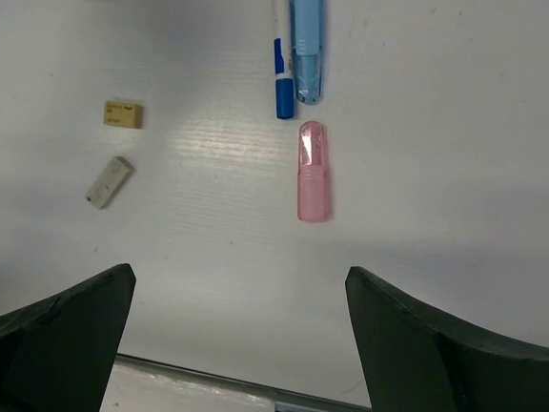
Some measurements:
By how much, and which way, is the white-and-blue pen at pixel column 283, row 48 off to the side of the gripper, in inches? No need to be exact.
1 in to the right
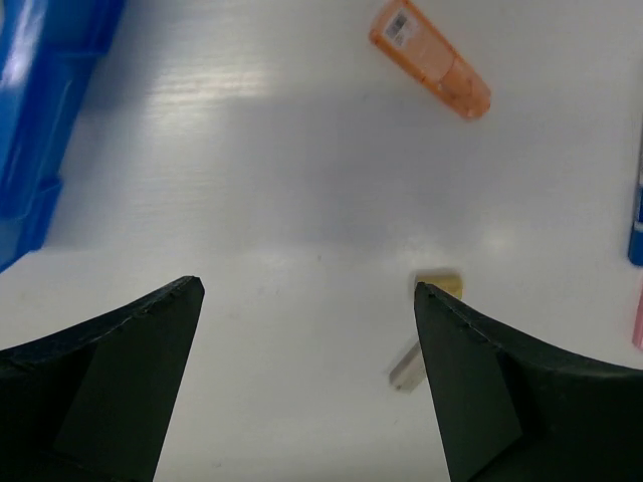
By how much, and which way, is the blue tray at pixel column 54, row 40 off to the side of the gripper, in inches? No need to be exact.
4 in to the left
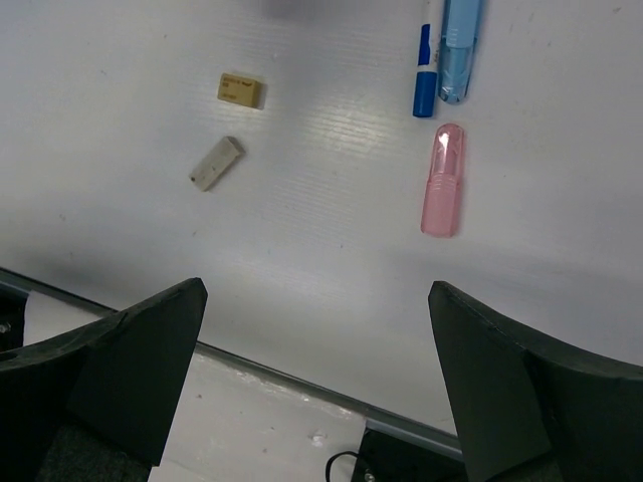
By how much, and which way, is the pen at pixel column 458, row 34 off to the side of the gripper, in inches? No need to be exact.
4 in to the right
